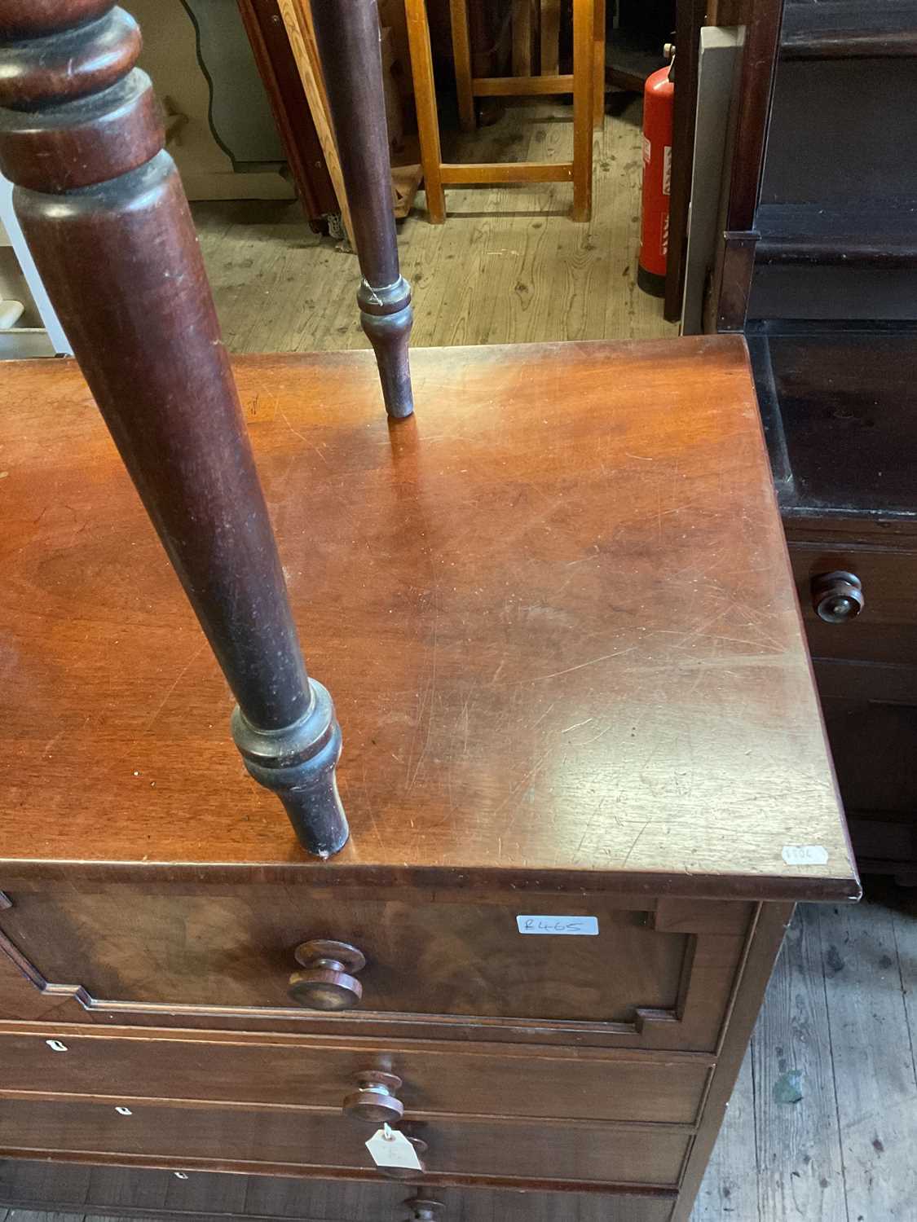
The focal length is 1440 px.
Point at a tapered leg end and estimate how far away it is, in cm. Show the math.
Location: (301, 771)
Edges: (286, 727), (330, 855)
Size in pixels = sqrt((330 - 286)^2 + (855 - 727)^2) = 135 px
Actual size: about 7.5 cm
Distance = focal length * actual size / size in pixels = 1440 * 7.5 / 135 = 80.0 cm
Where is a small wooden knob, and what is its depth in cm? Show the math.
Location: (327, 975)
Edges: (296, 1004), (356, 948)
Size in pixels = sqrt((356 - 296)^2 + (1004 - 948)^2) = 82 px
Actual size: about 5.6 cm
Distance = focal length * actual size / size in pixels = 1440 * 5.6 / 82 = 98.3 cm
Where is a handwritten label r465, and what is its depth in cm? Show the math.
Location: (559, 925)
Edges: (516, 924), (598, 925)
Size in pixels = sqrt((598 - 516)^2 + (925 - 924)^2) = 82 px
Actual size: about 5.5 cm
Distance = focal length * actual size / size in pixels = 1440 * 5.5 / 82 = 96.6 cm
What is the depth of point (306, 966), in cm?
100.7
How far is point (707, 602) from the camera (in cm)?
98.4
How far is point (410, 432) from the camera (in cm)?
115.3
